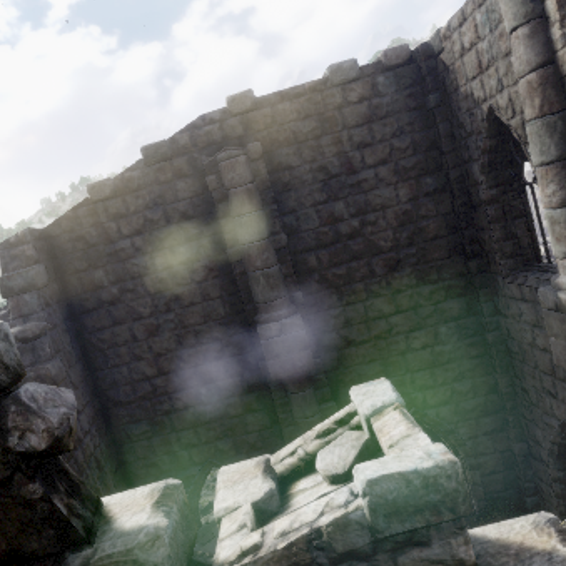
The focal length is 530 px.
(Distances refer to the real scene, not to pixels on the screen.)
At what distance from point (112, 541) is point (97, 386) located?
1001 cm

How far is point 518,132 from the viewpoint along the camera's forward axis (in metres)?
9.27

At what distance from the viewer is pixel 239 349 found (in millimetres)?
12454

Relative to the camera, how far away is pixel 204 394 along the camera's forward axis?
12.5 m

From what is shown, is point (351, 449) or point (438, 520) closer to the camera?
point (438, 520)

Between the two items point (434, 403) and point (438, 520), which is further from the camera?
point (434, 403)

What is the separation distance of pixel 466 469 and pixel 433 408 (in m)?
1.74

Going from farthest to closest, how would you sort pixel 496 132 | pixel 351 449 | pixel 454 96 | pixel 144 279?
1. pixel 144 279
2. pixel 454 96
3. pixel 496 132
4. pixel 351 449

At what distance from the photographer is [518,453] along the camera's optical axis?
1260 cm

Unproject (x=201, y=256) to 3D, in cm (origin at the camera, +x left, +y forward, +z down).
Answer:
(190, 1213, -61)

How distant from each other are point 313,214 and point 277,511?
935 cm

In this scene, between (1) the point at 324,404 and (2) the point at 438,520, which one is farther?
(1) the point at 324,404

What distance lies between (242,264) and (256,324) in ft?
4.57

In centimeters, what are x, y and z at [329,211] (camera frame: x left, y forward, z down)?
(-101, 1219, -161)

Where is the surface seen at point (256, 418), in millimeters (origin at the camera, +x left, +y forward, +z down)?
(667, 12683, 3226)

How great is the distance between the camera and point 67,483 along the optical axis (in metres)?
3.27

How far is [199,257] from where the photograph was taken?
12137 mm

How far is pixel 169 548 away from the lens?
3.03 metres

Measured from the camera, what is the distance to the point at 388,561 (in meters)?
2.67

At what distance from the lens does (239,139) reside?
11884mm

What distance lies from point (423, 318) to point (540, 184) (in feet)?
16.6

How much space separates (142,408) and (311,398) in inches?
158

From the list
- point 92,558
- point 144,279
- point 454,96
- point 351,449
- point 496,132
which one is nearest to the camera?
point 92,558
